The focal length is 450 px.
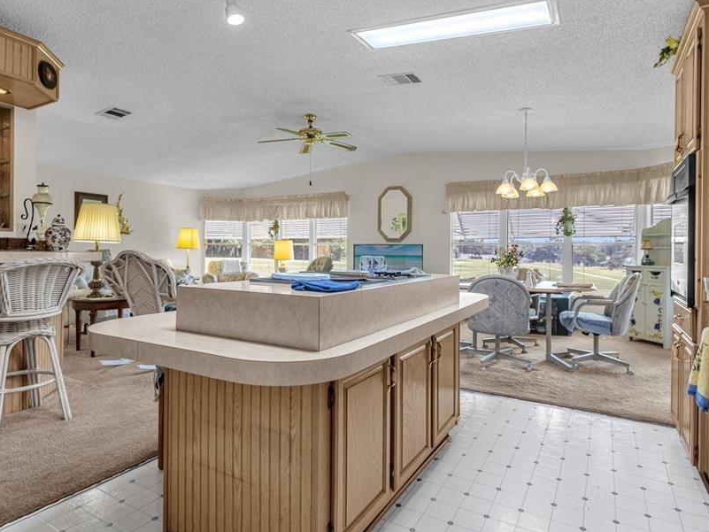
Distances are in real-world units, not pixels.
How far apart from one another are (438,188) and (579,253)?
220 cm

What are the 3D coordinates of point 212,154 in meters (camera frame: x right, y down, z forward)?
(-1.96, -1.56, 6.30)

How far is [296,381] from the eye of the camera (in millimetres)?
1187

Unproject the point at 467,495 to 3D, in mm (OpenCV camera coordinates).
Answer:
(515, 1037, 2029)

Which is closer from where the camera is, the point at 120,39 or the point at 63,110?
the point at 120,39

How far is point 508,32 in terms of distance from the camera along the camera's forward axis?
110 inches

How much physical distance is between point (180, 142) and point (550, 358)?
4.90 m

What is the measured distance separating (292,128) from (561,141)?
3.28m

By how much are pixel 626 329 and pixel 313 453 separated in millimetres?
3763

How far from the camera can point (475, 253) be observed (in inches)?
264

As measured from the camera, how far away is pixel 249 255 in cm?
913

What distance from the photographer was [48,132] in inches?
199

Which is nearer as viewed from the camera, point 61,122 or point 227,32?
point 227,32

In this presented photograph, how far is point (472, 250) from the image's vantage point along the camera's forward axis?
22.1 feet

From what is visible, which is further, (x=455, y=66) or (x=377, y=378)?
(x=455, y=66)

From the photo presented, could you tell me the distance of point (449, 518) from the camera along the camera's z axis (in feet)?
6.10

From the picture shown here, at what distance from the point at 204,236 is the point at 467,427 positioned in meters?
7.25

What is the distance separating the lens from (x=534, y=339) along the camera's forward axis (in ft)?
18.2

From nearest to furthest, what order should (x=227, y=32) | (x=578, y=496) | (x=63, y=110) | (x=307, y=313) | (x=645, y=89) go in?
(x=307, y=313) → (x=578, y=496) → (x=227, y=32) → (x=645, y=89) → (x=63, y=110)

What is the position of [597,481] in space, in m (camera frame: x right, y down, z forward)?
(1.18, 1.04, 2.16)

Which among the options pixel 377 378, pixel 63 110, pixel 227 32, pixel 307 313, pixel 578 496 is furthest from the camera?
pixel 63 110

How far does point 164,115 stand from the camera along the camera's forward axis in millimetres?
4588

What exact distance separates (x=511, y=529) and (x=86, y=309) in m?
4.18
